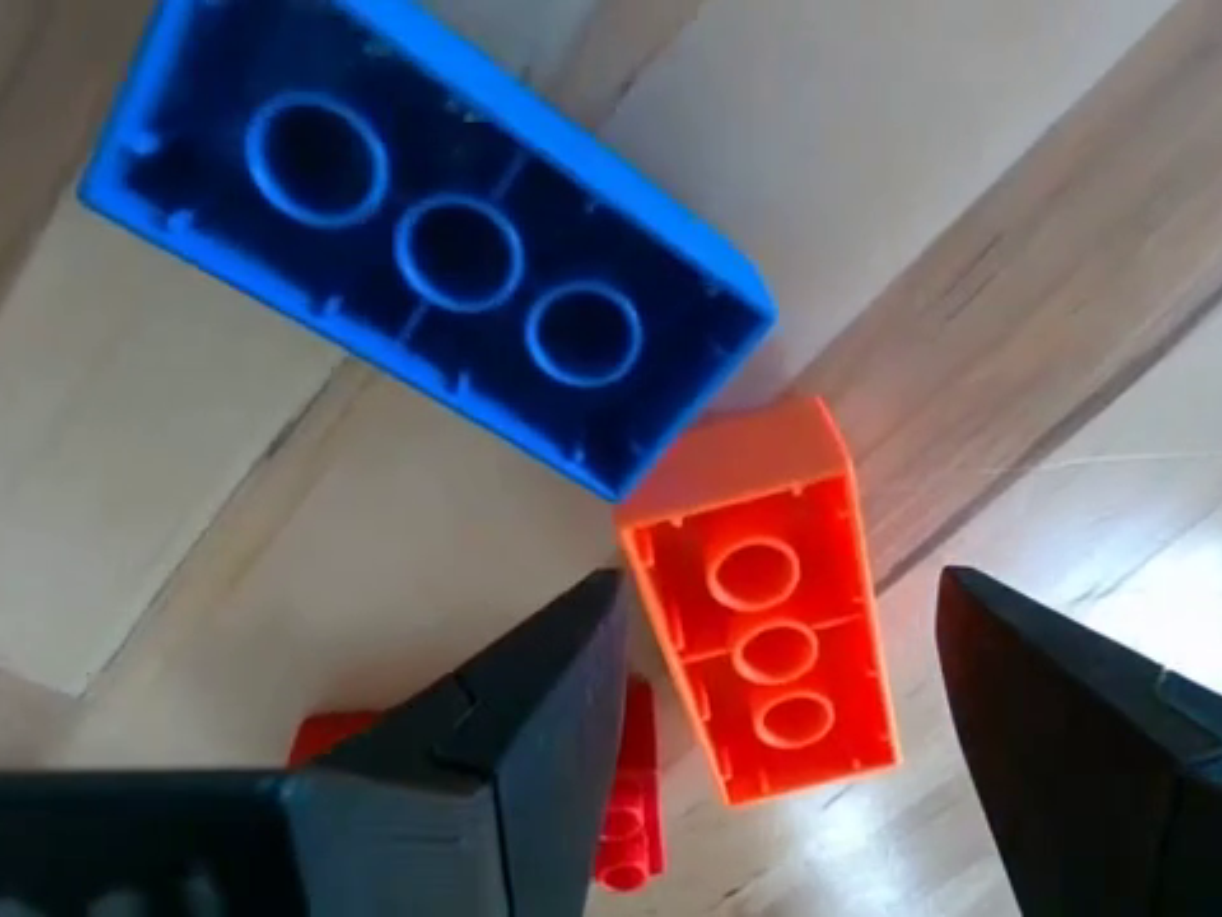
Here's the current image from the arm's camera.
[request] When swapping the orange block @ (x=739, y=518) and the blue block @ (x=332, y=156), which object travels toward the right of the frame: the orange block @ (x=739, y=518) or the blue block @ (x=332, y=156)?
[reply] the blue block
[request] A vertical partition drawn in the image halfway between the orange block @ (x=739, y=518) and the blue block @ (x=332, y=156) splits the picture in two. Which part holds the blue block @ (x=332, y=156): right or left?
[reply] left
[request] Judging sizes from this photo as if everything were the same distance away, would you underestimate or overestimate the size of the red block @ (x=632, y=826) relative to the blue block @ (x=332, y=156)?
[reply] underestimate
